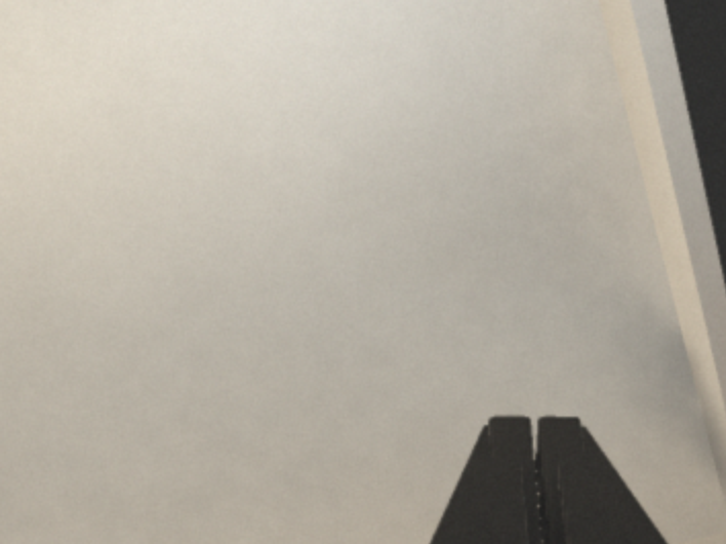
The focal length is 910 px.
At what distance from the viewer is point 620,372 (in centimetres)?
17.4

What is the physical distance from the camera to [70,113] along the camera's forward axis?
15.4cm

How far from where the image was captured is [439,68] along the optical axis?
145mm

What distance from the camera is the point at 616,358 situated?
0.172 meters

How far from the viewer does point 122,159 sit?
15.8 cm

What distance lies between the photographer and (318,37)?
0.472 feet

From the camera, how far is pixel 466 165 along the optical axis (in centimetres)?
15.3

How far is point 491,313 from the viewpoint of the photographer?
16.9 cm

